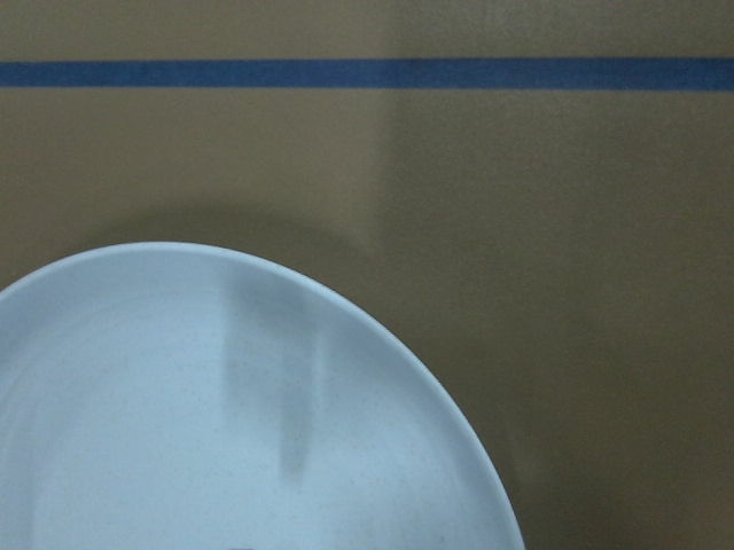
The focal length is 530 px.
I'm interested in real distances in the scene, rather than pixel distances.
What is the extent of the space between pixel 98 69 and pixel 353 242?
12.0 centimetres

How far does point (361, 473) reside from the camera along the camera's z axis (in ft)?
0.580

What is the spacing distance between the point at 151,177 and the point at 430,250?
0.107 meters

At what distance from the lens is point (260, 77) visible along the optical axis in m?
0.188

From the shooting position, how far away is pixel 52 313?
18.4cm

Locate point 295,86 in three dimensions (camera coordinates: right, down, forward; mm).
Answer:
(-26, -65, 186)

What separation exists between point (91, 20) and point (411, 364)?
6.98 inches

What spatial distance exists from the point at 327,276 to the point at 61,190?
11.1 cm

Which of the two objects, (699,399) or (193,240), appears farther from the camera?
(193,240)

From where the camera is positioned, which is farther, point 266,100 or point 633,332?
point 266,100

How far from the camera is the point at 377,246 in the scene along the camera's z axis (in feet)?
0.594

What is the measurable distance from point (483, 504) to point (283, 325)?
0.081m

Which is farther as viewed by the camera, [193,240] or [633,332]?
[193,240]

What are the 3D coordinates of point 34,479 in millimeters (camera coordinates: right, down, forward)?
(-127, 79, 201)

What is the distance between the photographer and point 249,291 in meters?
0.167

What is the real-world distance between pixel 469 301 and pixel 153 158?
0.127m

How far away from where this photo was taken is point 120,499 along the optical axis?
19.6 cm

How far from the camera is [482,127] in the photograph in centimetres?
17.3

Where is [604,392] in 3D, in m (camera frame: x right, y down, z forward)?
(0.075, 0.038, 0.168)

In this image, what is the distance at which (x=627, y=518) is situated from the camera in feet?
0.549

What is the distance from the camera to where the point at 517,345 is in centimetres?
17.3
